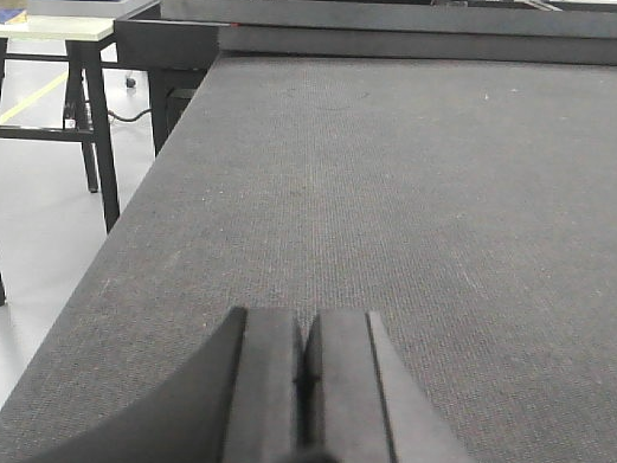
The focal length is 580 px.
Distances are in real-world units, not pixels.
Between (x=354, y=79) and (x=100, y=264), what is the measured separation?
562 mm

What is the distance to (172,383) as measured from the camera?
0.285ft

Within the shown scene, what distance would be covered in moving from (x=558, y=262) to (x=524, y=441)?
6.87 inches

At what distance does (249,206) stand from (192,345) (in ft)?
0.533

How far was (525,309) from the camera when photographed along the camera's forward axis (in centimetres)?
34.8

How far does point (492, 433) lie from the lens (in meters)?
0.261

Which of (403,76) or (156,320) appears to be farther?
(403,76)

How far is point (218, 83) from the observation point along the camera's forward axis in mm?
833

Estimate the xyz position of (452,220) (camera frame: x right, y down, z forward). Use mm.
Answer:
(111, -8, 454)

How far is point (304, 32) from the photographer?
3.207 ft

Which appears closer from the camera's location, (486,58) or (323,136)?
(323,136)

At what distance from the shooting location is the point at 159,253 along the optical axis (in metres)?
0.392

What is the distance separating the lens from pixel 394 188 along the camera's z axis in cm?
50.7

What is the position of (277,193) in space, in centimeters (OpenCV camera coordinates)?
(-2.6, -3.2, 49.2)

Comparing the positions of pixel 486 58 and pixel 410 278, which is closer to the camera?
pixel 410 278

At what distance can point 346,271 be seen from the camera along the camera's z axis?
0.378 m

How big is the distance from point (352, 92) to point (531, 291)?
49.1 cm
